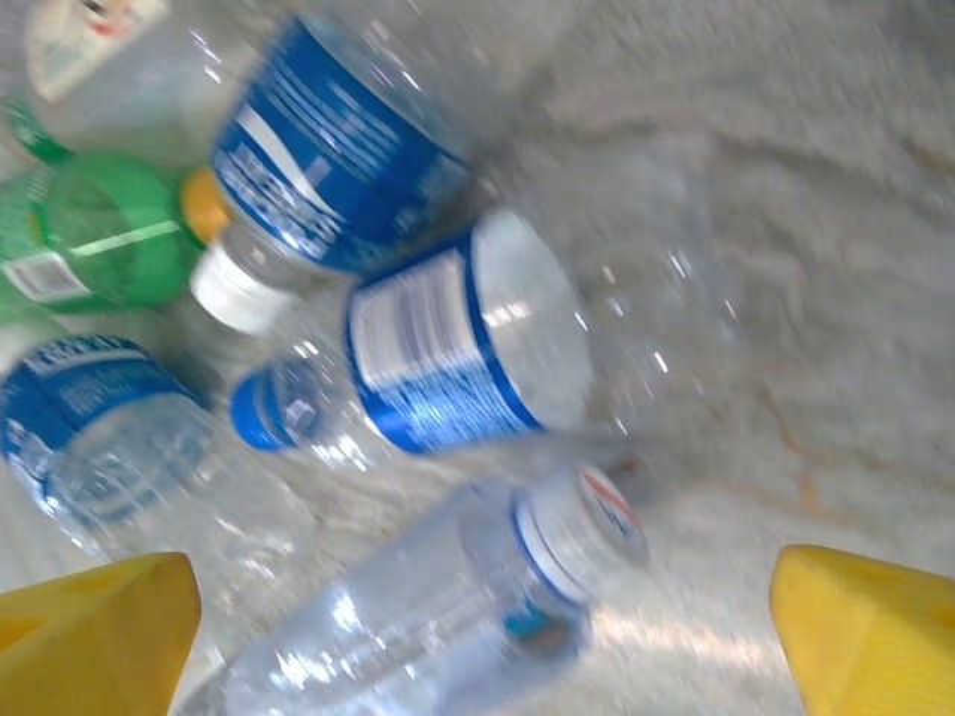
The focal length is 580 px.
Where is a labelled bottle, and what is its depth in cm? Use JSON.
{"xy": [499, 299], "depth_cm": 12.5}
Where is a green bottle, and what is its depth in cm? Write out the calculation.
Location: (97, 237)
Opposite edges: (99, 153), (116, 306)
Apparent size = sqrt((116 - 99)^2 + (306 - 153)^2) = 154 px
True size: about 5.6 cm
Depth = focal length * true size / apparent size = 580 * 5.6 / 154 = 21.1 cm
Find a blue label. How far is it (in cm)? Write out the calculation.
Location: (317, 157)
Opposite edges: (265, 231), (380, 99)
Apparent size = sqrt((380 - 265)^2 + (231 - 99)^2) = 175 px
True size: about 4.6 cm
Depth = focal length * true size / apparent size = 580 * 4.6 / 175 = 15.2 cm
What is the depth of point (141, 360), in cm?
22.5
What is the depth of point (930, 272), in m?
0.137
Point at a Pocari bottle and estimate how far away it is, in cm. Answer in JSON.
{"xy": [114, 451], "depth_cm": 20.5}
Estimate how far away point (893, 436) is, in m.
0.140
